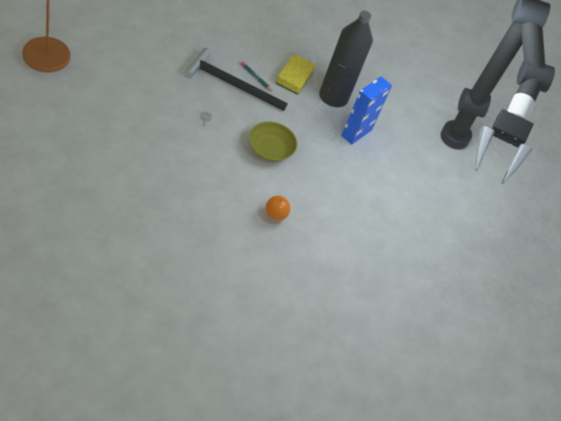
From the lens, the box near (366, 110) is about 2.55 meters away.
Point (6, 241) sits 2.25 meters from the camera.
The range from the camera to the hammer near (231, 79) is 2.67 meters.
